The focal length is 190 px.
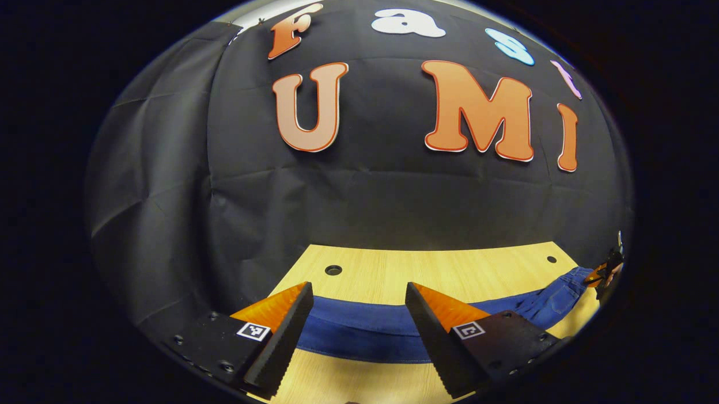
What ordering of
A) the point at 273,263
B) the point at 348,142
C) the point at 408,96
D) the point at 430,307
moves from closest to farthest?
the point at 430,307
the point at 408,96
the point at 348,142
the point at 273,263

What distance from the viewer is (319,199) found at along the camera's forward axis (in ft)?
1.934

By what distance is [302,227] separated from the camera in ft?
2.086

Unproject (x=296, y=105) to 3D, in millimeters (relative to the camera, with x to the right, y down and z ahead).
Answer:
(-182, -323, 450)

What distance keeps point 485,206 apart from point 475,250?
21.3 centimetres

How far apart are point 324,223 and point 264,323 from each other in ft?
1.846

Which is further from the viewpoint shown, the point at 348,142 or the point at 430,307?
the point at 348,142

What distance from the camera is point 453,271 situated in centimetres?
47.9

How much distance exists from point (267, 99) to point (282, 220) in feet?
1.523

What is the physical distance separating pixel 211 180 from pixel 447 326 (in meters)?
0.690

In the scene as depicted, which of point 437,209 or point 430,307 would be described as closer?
point 430,307

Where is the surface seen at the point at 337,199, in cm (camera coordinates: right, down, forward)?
(-6.8, -0.7, 57.5)

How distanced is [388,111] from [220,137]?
517 millimetres

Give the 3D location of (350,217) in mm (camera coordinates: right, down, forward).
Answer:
(-29, 56, 592)

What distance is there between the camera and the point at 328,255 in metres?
0.602

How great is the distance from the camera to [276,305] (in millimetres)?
97

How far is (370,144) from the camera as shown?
47.4 centimetres

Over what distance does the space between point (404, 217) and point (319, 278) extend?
1.071ft

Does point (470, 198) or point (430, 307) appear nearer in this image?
point (430, 307)

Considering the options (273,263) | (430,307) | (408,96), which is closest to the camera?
(430,307)

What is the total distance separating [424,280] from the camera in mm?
460

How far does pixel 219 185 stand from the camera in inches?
19.04

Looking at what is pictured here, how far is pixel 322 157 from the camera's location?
0.522 m
